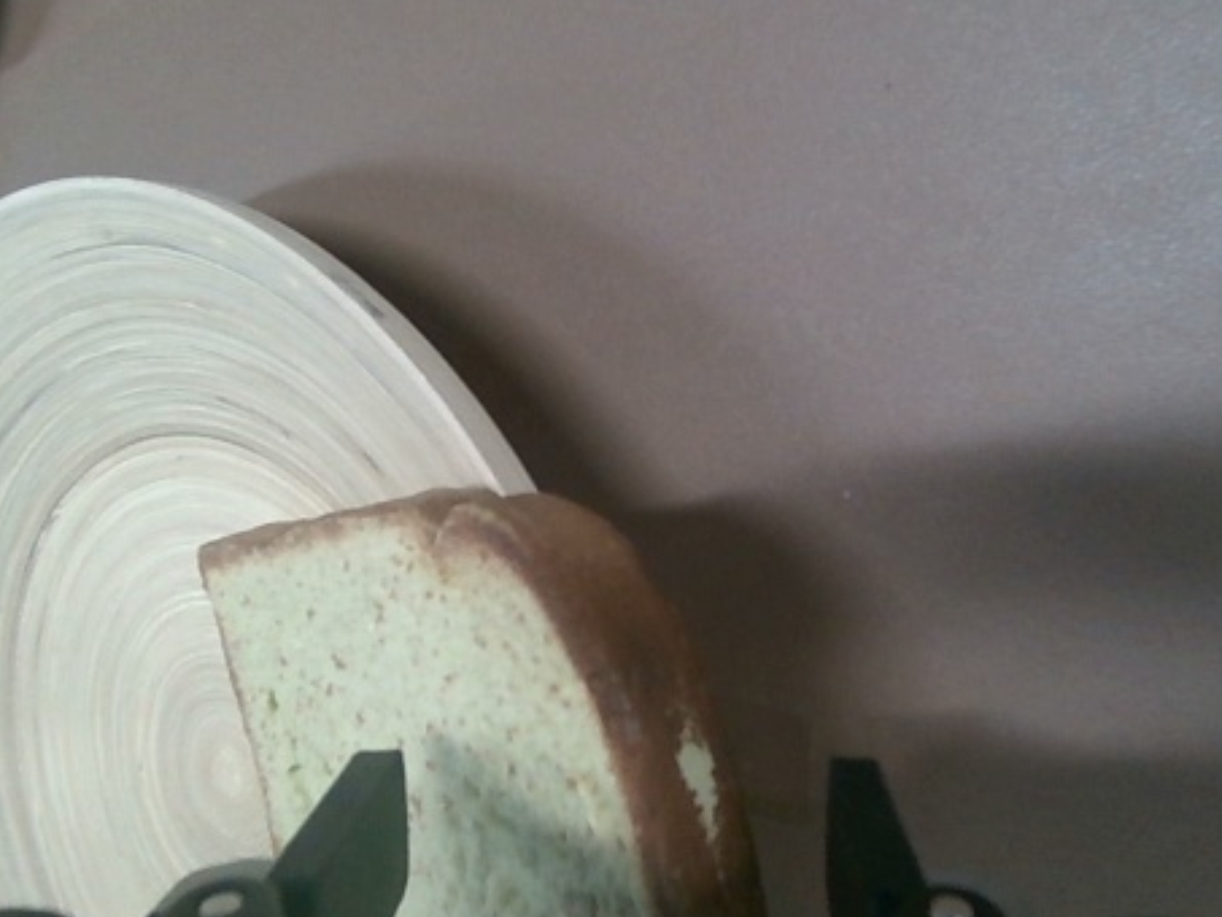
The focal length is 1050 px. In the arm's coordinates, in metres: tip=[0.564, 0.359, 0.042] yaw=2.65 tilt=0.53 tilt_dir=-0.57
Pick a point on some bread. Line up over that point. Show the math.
Bread: pixel (497, 748)
Where the gripper would land: (623, 810)
Offset right in the picture ≈ -0.012 m
Offset up in the picture ≈ 0.013 m
Picture right, in the arm's axes = (cos(yaw), sin(yaw)) = (cos(2.65), sin(2.65)) = (-0.882, 0.472)
Picture up, in the arm's axes = (-sin(yaw), cos(yaw)) = (-0.472, -0.882)
Move = offset right × picture right + offset up × picture up = -0.012 × (-0.882, 0.472) + 0.013 × (-0.472, -0.882) = (0.004, -0.017) m
Target = tip + move = (0.564, 0.359) + (0.004, -0.017) = (0.568, 0.342) m
Distance to move = √(0.004² + (-0.017)²) = 0.017 m
Lined up before the move (within 0.02 m)? 0.017 < 0.02, so yes
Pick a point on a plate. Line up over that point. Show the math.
Plate: pixel (41, 481)
Where the gripper would land: (623, 810)
Offset right in the picture ≈ -0.202 m
Offset up in the picture ≈ 0.040 m
Picture right, in the arm's axes = (cos(yaw), sin(yaw)) = (cos(2.65), sin(2.65)) = (-0.882, 0.472)
Picture up, in the arm's axes = (-sin(yaw), cos(yaw)) = (-0.472, -0.882)
Move = offset right × picture right + offset up × picture up = -0.202 × (-0.882, 0.472) + 0.040 × (-0.472, -0.882) = (0.159, -0.131) m
Target = tip + move = (0.564, 0.359) + (0.159, -0.131) = (0.723, 0.228) m
Distance to move = √(0.159² + (-0.131)²) = 0.206 m
Lined up before the move (within 0.02 m)? 0.206 ≥ 0.02, so no
